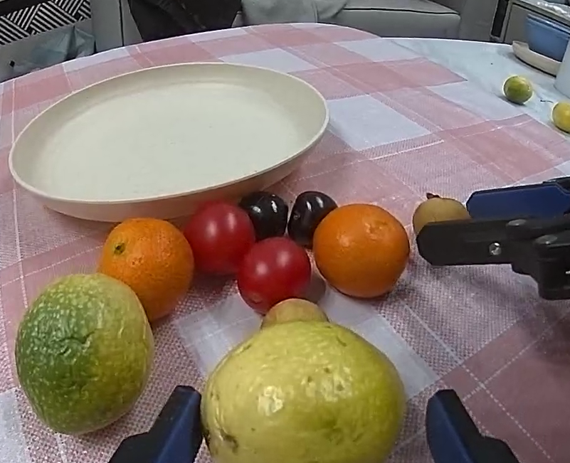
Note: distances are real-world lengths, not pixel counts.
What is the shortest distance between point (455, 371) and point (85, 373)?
0.134m

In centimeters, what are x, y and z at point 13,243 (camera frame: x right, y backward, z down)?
(-15.0, -20.9, 0.2)

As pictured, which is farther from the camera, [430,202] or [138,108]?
[138,108]

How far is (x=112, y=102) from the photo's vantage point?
0.314 meters

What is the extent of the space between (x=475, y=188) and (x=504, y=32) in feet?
3.942

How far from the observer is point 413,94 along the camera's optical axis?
1.212ft

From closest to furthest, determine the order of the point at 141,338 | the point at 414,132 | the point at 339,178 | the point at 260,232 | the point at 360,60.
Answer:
the point at 141,338 → the point at 260,232 → the point at 339,178 → the point at 414,132 → the point at 360,60

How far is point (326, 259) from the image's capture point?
17.7cm

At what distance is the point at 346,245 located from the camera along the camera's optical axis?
0.567ft

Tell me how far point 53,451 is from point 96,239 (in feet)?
0.374

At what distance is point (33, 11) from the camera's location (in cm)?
131.2

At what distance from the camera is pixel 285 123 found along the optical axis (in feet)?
0.942

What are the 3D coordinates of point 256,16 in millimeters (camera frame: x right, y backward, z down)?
(-80, -1035, -557)

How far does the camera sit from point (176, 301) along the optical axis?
0.166 metres

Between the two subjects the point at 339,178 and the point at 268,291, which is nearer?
the point at 268,291

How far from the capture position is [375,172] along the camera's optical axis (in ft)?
0.862

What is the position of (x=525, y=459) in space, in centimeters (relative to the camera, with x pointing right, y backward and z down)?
(8.8, -12.6, 8.2)

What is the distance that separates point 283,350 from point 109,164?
0.644 ft

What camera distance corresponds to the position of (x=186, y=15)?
2.868 feet

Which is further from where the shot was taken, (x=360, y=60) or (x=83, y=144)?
(x=360, y=60)

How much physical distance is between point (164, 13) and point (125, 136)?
2.380ft

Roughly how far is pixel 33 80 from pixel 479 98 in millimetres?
467

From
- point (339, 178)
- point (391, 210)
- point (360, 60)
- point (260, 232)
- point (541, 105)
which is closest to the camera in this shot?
point (260, 232)
